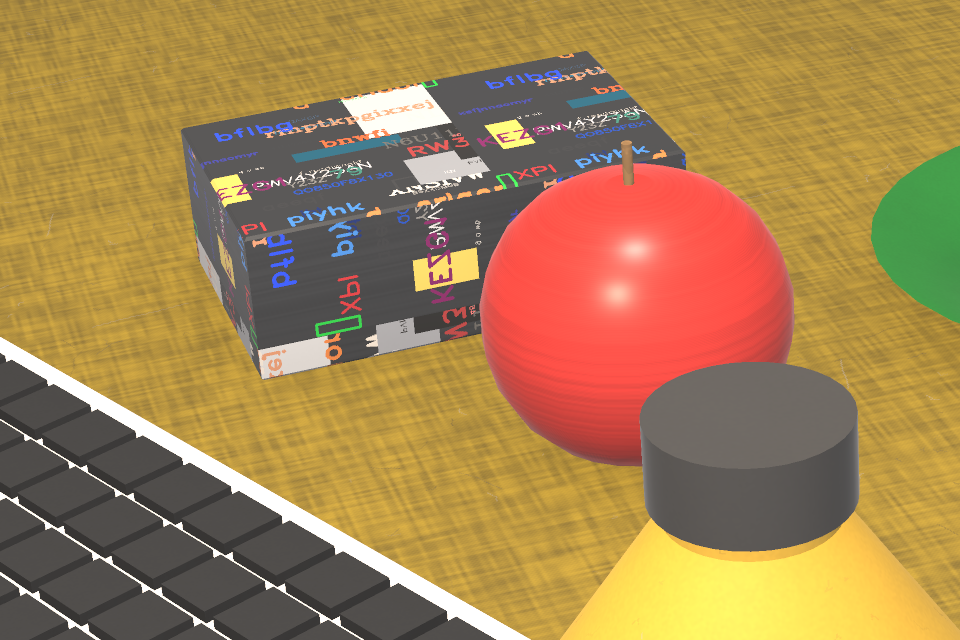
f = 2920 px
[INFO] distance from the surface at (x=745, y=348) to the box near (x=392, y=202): 11.8 centimeters
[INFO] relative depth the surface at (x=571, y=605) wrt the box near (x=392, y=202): -9.7 centimeters
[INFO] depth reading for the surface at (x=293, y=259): 72.9 centimeters
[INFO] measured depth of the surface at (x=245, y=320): 74.7 centimeters
